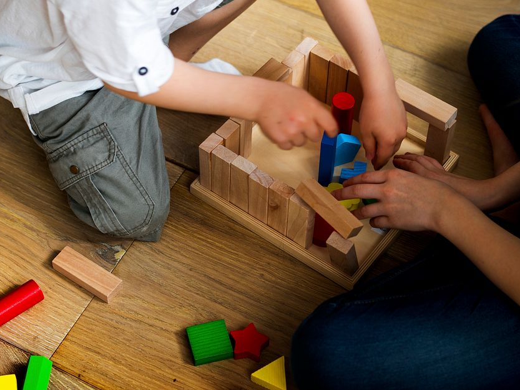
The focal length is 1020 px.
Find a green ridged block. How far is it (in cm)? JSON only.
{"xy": [210, 342], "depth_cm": 106.6}
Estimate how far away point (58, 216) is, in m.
1.179
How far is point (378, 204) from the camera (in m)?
1.056
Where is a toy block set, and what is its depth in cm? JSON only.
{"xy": [314, 167], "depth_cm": 118.8}
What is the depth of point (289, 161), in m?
1.193
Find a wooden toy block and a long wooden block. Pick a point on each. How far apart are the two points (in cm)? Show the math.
Wooden toy block: at (4, 310), depth ≈ 107.6 cm
Long wooden block: at (87, 274), depth ≈ 110.9 cm
Offset in the image plane ≈ 9.1 cm
Depth offset = 110.9 − 107.6 = 3.3 cm
Distance = √(offset in the image plane² + depth offset²) = √(9.1² + 3.3²) = 9.7 cm
